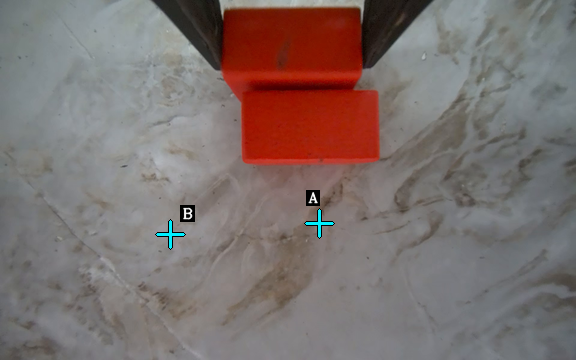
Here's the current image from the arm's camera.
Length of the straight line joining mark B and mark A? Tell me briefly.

Around 3 inches.

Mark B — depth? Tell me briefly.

Close to 5 inches.

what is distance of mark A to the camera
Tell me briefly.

It's roughly 5 inches from the lens.

